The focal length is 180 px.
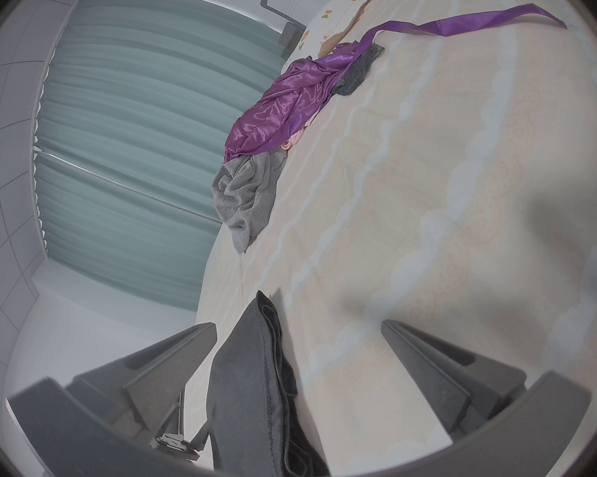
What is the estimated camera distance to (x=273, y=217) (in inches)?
11.94

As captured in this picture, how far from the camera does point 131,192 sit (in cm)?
126.0

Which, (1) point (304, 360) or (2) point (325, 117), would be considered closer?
(1) point (304, 360)

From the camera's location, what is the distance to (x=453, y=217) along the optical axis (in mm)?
74

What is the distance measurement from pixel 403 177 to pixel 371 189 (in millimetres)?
27

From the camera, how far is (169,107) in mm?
1002

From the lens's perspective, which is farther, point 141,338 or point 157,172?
point 141,338

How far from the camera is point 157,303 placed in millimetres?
2075

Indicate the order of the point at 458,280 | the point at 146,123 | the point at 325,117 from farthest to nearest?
1. the point at 146,123
2. the point at 325,117
3. the point at 458,280

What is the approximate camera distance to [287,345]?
0.16 m

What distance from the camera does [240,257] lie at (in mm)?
414

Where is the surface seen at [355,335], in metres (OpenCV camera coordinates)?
(0.036, 0.060, 0.102)

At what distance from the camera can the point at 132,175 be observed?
3.899 feet

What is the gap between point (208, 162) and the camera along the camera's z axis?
135.3 centimetres

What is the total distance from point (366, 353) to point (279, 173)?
0.35 m

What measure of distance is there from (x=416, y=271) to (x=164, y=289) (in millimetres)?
2683

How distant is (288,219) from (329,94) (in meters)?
0.23

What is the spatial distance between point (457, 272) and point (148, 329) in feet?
9.34

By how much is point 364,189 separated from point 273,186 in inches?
9.83

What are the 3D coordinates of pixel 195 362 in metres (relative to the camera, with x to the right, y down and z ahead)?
(-0.048, 0.059, 0.068)

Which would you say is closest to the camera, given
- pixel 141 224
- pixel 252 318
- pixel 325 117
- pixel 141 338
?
pixel 252 318

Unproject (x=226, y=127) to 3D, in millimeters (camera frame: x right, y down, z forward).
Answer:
(-566, -878, 1231)

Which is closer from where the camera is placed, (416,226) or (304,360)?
(416,226)
